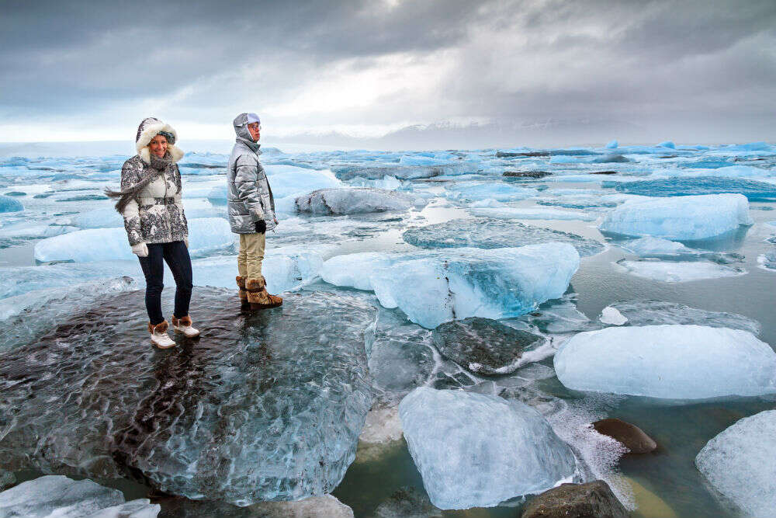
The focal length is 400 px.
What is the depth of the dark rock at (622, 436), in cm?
223.2
